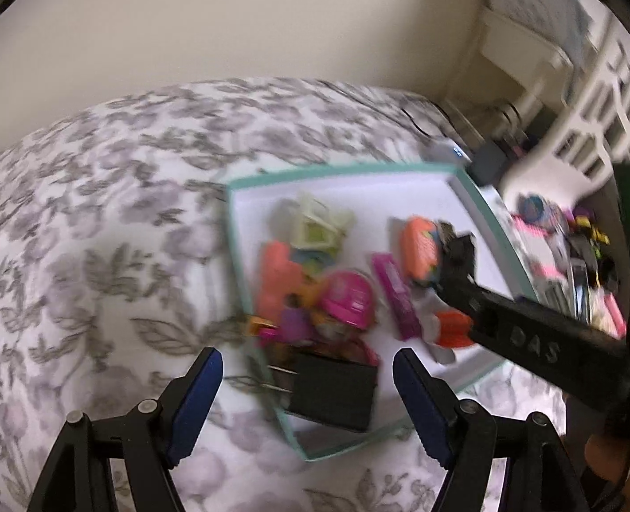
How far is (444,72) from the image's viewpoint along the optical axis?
47.4cm

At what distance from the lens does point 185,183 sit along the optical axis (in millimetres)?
261

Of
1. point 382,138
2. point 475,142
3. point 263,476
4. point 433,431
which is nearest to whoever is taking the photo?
point 433,431

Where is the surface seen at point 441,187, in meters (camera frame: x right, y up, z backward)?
(0.168, 0.094, -0.328)

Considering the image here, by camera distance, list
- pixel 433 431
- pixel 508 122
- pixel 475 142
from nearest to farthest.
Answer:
pixel 433 431
pixel 508 122
pixel 475 142

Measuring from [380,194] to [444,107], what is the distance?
44.2cm

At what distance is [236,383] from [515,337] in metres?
0.179

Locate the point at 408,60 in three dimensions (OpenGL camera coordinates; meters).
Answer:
(0.203, 0.424, -0.450)

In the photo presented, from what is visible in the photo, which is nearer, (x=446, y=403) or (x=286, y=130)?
(x=446, y=403)

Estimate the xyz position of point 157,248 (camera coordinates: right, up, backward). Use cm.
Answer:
(-14.4, 1.0, -22.0)

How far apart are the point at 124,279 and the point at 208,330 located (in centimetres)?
9.5

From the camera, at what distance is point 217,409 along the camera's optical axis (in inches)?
6.51

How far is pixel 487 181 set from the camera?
293 mm

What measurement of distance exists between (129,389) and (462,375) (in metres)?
0.285

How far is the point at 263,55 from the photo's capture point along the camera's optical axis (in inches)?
15.50

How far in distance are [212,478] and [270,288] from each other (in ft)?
0.502

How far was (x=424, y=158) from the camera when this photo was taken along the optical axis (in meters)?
0.354

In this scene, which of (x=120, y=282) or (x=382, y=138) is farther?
(x=382, y=138)

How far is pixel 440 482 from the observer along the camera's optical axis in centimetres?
15.3

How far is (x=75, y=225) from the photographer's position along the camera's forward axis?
0.214 meters

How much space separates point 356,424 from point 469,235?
0.614 feet

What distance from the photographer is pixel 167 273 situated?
8.30 inches

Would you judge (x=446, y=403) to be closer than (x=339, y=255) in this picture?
Yes
